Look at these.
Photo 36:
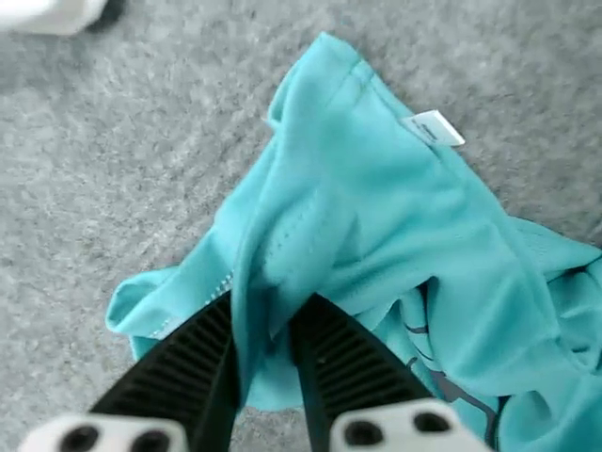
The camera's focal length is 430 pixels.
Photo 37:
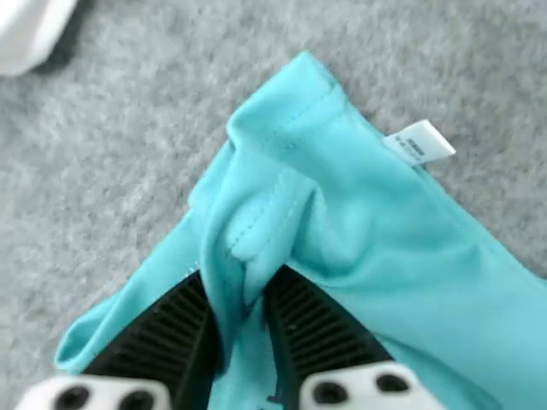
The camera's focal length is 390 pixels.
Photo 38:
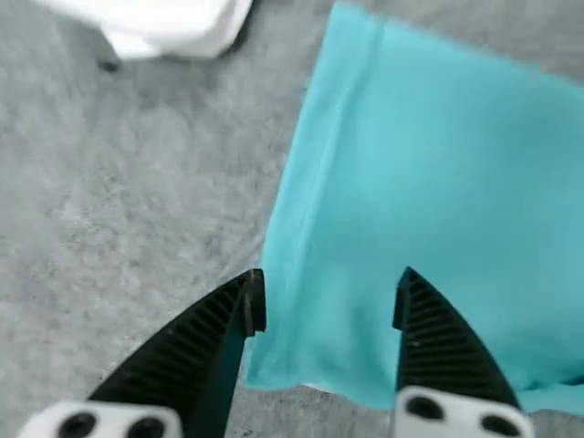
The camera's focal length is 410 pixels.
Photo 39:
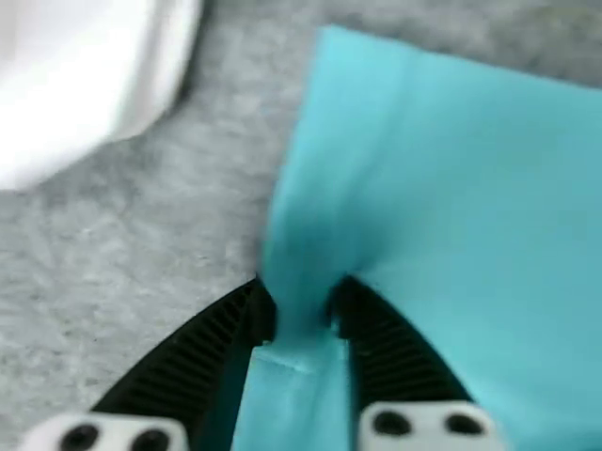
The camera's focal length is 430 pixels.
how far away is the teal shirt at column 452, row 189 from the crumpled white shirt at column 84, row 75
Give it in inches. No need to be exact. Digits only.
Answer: 3
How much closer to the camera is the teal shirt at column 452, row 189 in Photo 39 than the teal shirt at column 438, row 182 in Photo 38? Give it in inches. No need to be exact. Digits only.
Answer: 3
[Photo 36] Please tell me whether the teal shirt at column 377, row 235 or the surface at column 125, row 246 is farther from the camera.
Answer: surface at column 125, row 246
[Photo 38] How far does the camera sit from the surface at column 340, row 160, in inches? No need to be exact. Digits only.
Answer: 7
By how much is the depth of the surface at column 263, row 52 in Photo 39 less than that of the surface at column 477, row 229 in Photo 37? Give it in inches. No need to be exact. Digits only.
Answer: 2
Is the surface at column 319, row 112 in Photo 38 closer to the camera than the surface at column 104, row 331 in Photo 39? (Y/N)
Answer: N
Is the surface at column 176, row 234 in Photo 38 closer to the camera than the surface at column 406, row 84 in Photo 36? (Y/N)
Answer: N
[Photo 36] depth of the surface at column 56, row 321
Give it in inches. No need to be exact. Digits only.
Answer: 7
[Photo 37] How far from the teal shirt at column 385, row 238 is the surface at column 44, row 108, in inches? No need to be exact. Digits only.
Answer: 4
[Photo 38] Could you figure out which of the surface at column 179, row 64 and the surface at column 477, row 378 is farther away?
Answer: surface at column 179, row 64
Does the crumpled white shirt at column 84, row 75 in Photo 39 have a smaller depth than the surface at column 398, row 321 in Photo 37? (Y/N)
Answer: Y
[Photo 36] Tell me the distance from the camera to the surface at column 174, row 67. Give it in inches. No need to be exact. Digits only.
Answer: 5
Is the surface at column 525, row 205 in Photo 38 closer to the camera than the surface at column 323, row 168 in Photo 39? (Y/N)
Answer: N
